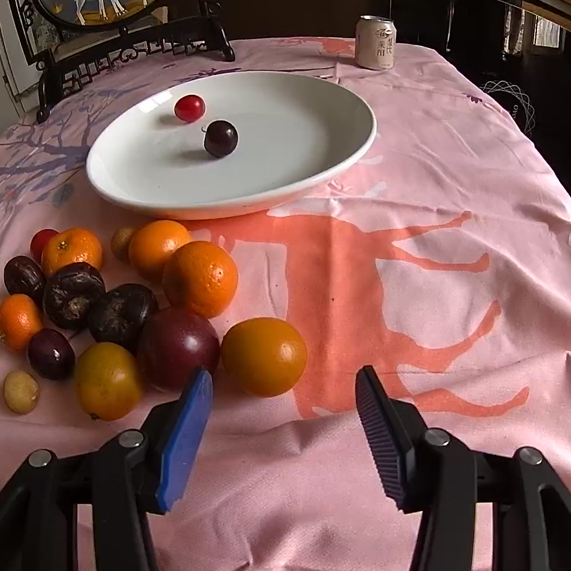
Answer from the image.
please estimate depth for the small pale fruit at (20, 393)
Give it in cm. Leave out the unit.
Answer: 13.3
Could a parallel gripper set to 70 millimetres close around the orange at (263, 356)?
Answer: yep
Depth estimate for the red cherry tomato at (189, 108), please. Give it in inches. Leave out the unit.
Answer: 11.6
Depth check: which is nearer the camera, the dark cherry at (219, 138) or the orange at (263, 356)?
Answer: orange
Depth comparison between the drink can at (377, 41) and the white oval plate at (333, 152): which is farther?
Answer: drink can
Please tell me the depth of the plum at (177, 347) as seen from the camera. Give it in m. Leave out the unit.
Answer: 0.136
